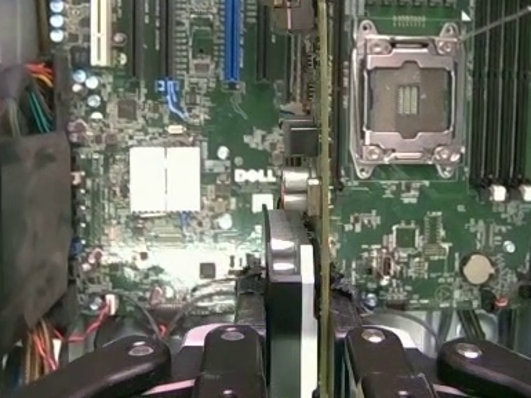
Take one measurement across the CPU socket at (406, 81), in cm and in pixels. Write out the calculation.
Physical size: about 8.4 cm
Edge pixels: (405, 164), (408, 35)
Size in the image = sqrt((408 - 405)^2 + (164 - 35)^2) = 129 px
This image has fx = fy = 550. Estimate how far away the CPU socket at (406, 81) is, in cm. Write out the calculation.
Distance = focal length * physical size / size in the image = 550 * 8.4 / 129 = 35.8 cm
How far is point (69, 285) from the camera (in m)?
0.338
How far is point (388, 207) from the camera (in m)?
0.362
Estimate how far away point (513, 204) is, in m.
0.367
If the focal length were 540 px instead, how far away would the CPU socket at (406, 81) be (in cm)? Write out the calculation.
Distance = focal length * physical size / size in the image = 540 * 8.4 / 129 = 35.2 cm
